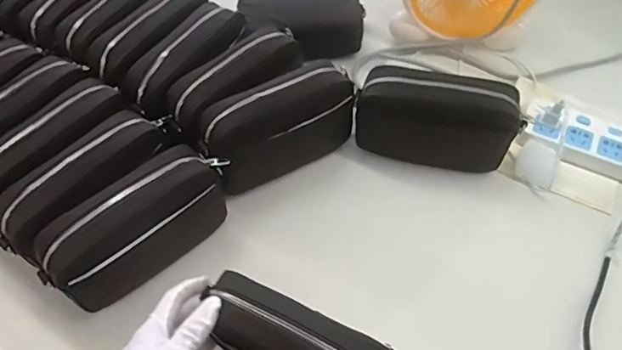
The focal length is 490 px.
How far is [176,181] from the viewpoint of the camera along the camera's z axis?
506mm

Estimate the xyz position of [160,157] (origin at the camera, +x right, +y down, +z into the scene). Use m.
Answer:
(-0.163, -0.019, 0.526)

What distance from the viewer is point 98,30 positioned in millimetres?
640

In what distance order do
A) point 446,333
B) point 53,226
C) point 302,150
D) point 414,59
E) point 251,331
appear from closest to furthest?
point 251,331, point 53,226, point 446,333, point 302,150, point 414,59

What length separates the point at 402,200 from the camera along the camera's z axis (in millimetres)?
644

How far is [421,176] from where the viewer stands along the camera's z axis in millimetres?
658

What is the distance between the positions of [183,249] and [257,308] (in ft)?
0.591

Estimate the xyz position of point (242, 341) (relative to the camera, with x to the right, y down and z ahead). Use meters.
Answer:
(-0.060, 0.146, 0.428)

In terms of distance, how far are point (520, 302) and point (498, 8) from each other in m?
0.428

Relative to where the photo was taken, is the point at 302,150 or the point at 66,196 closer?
the point at 66,196

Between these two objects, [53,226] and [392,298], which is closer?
[53,226]

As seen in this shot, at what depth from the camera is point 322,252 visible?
0.619m

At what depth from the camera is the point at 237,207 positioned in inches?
24.48

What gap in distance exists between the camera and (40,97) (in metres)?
0.573

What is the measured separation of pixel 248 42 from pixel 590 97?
51.9 cm

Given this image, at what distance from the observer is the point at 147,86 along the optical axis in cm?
59.5

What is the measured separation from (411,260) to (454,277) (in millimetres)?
54

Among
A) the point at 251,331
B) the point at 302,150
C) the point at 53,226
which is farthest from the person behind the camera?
the point at 302,150

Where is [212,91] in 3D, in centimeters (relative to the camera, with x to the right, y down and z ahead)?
(-11.6, -9.8, 57.2)

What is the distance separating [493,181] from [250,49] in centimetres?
35.5

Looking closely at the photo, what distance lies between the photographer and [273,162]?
60.8 centimetres

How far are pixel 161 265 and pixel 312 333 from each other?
0.738 ft

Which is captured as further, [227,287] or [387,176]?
[387,176]
